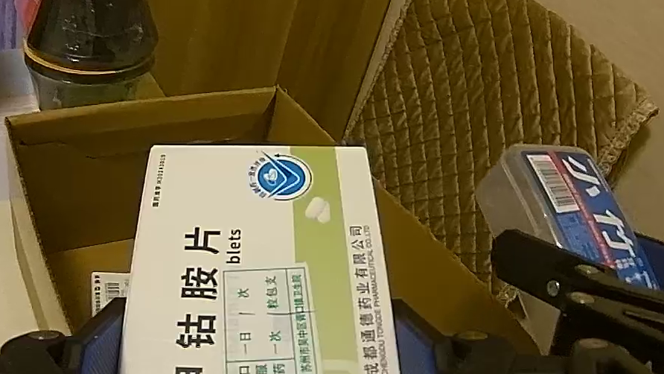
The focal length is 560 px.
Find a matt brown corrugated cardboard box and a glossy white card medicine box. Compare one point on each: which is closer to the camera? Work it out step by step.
Matt brown corrugated cardboard box: at (70, 178), depth ≈ 36.9 cm
Glossy white card medicine box: at (263, 297), depth ≈ 13.8 cm
Comparison: 13.8 < 36.9
Closer to the camera: glossy white card medicine box
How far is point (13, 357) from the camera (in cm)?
8.7
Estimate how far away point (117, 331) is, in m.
0.128
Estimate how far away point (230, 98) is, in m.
0.403
